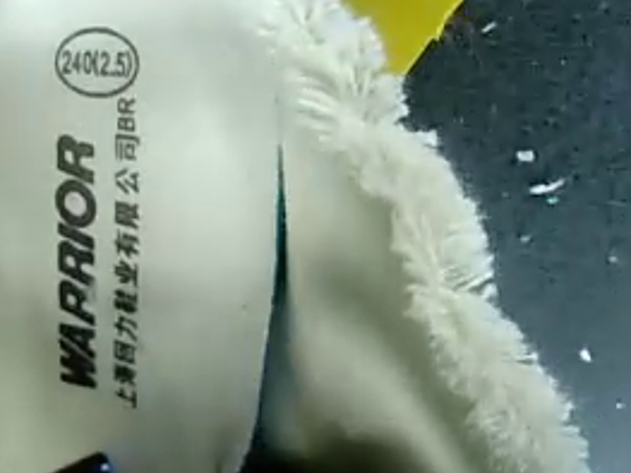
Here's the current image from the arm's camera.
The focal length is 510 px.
For this image, determine the depth of the point at x=58, y=78. I need it in m.
Answer:
The estimated depth of the point at x=58, y=78 from the camera is 0.081m.
camera to the point at x=341, y=334 distance pls
I need it in m.
Answer:
The camera depth at the point at x=341, y=334 is 0.079m.
What's the range from the camera to the point at x=56, y=174? I need it in m.
Answer:
The point at x=56, y=174 has a depth from the camera of 0.086m.
From the camera, how far is the point at x=176, y=226? I need it in m.
Answer:
Measured from the camera, the point at x=176, y=226 is 0.086m away.
what depth is the point at x=303, y=373 at
I need it in m.
Answer:
The point at x=303, y=373 is at a depth of 0.086m.
If I drew a straight line from the point at x=58, y=78 to the point at x=341, y=334, how long would it be? I need it in m.
Answer:
The real-world distance between the point at x=58, y=78 and the point at x=341, y=334 is approximately 0.067m.
